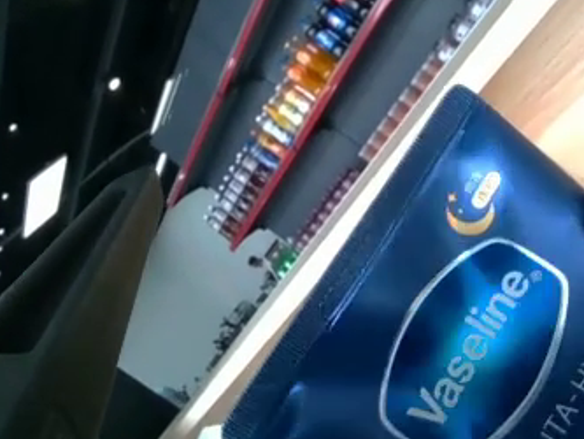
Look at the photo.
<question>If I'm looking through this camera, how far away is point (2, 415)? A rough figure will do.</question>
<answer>7 cm.</answer>
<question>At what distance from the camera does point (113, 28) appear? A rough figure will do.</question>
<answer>467 cm.</answer>
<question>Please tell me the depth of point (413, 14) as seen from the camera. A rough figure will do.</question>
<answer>209 cm.</answer>
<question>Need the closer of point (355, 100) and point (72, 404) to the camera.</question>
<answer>Point (72, 404).</answer>
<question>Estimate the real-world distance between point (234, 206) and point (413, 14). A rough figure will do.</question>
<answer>117 cm.</answer>
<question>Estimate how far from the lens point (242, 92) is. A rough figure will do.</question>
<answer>257 cm.</answer>
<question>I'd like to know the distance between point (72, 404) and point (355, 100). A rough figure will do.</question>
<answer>241 cm.</answer>
